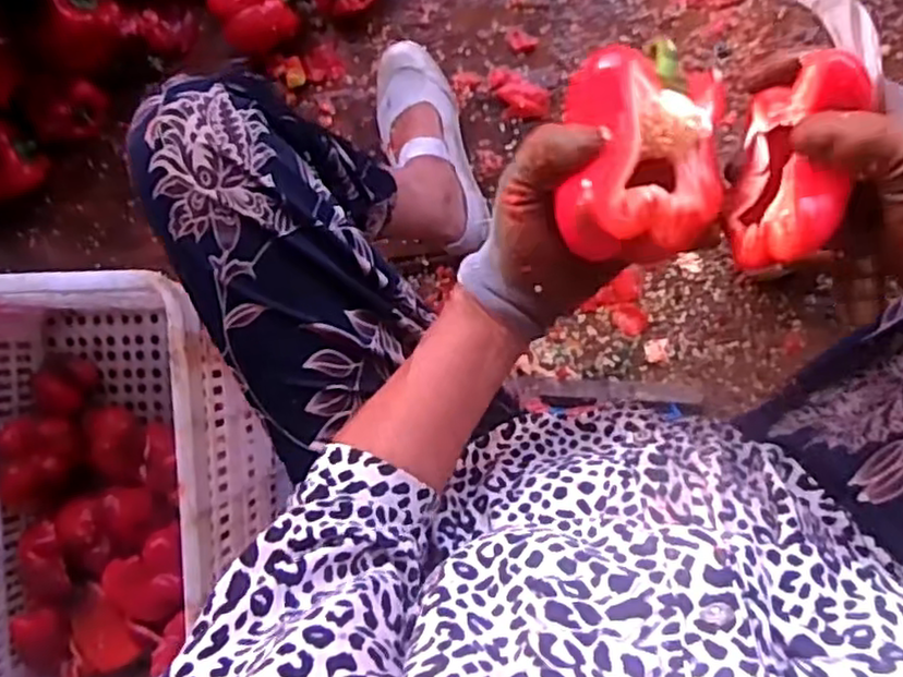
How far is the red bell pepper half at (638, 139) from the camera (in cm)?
39.2
